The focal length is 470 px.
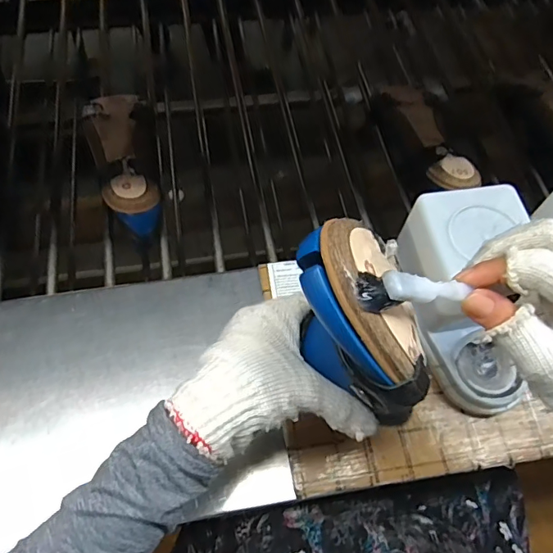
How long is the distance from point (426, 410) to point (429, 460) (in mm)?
46

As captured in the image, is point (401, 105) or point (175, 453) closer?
point (175, 453)

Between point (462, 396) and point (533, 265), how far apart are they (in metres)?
0.223

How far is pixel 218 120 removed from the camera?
3.720ft

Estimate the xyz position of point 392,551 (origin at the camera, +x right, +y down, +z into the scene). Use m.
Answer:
(0.099, 0.236, 0.397)

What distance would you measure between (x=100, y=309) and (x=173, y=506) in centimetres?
26.0

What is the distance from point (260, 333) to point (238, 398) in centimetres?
4.5

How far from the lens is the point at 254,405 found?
27.4cm

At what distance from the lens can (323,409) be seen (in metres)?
0.296

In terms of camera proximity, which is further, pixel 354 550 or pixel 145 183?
pixel 145 183

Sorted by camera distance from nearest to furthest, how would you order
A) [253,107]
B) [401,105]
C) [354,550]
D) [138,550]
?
[138,550], [354,550], [401,105], [253,107]

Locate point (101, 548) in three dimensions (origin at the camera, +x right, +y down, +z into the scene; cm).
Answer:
(-10.1, 15.8, 26.8)

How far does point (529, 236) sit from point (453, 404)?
0.774ft

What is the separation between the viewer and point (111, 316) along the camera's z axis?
1.574ft

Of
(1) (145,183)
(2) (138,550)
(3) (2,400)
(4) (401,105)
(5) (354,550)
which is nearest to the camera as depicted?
(2) (138,550)

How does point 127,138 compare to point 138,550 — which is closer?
point 138,550

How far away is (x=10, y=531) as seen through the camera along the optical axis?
37.8 centimetres

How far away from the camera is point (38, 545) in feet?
0.903

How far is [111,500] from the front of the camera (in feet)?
0.885

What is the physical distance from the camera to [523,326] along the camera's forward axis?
250 mm

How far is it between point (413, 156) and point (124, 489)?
51.4 centimetres

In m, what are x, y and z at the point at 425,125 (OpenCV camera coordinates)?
(0.190, -0.192, 0.616)

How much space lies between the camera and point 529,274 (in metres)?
0.245
